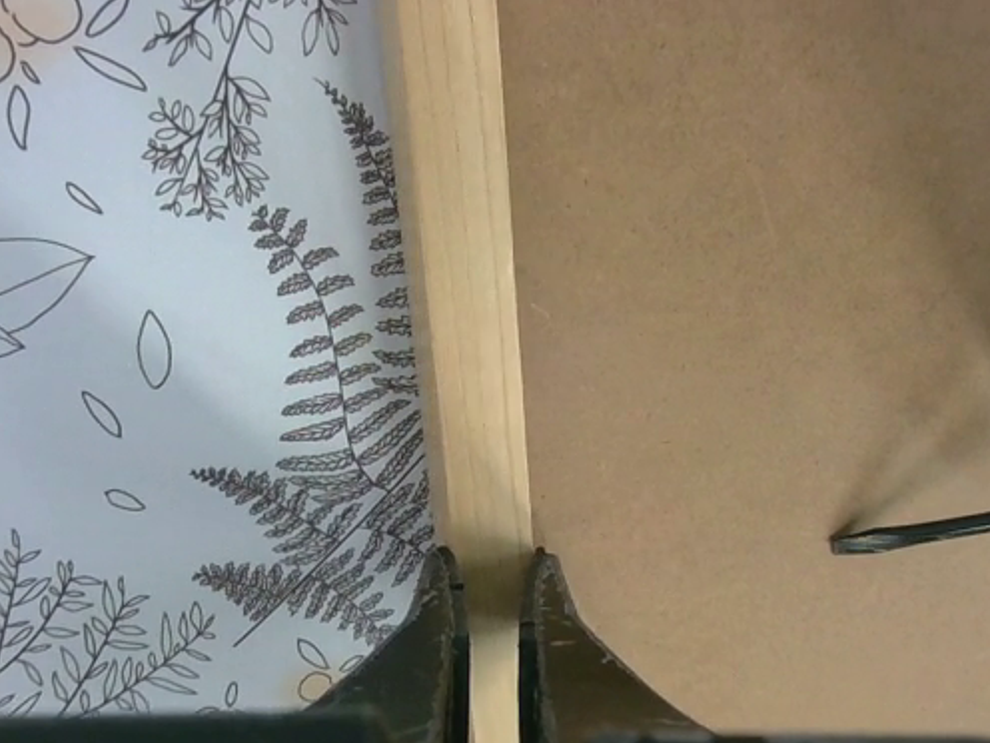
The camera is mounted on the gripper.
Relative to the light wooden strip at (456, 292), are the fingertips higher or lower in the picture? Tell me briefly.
The fingertips are lower in the picture.
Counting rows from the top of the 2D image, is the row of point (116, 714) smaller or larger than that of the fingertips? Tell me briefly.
The row number is larger for point (116, 714).
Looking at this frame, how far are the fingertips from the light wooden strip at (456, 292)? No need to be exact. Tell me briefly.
It measures 54 millimeters.
